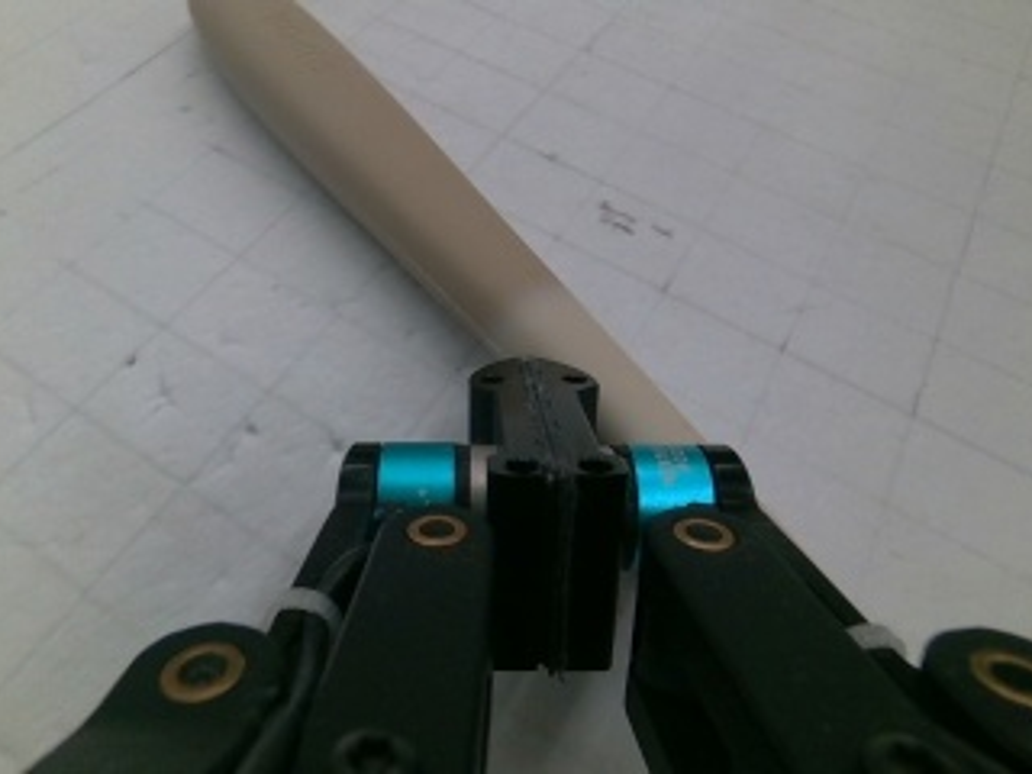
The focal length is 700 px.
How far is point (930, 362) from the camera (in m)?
0.128
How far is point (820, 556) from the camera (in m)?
0.107
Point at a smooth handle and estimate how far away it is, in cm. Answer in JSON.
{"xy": [420, 195], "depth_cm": 11.7}
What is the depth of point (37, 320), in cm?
12.1
